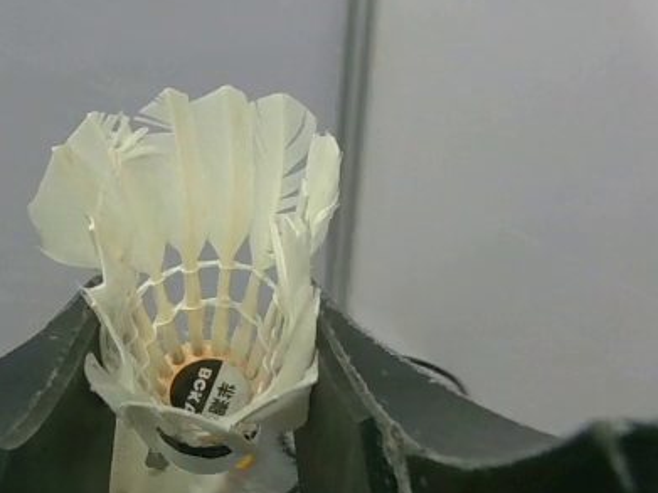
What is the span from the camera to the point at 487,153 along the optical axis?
820 millimetres

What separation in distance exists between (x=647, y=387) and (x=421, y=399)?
0.720 meters

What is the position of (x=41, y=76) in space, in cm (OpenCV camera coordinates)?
(-29.0, -17.1, 69.1)

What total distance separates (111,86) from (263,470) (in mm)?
441

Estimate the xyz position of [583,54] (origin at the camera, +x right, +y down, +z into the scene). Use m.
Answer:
(0.231, -0.179, 0.708)

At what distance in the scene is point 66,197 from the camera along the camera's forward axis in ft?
0.480

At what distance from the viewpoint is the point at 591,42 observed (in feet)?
2.290

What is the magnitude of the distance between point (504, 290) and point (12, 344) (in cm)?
56.1

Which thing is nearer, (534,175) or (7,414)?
(7,414)

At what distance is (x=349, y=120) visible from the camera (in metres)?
0.955

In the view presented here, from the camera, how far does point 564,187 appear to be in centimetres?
75.7

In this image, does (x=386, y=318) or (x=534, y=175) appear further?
(x=386, y=318)

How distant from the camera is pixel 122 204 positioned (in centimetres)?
15.6

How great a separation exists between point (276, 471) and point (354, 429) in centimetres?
75.0

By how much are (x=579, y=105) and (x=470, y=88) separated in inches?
5.13

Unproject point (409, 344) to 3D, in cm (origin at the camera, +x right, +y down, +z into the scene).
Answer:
(10.2, 12.8, 100.2)

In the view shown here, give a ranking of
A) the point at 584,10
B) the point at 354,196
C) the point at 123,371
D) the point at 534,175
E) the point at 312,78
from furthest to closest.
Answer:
the point at 354,196 > the point at 312,78 > the point at 534,175 > the point at 584,10 > the point at 123,371

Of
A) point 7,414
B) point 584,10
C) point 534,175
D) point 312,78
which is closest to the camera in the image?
point 7,414

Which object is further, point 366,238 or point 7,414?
point 366,238

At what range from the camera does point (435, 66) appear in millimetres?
848

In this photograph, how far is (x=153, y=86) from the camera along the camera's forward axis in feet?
2.542

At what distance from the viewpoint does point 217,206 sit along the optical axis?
0.550 ft

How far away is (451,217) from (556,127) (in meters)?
0.178
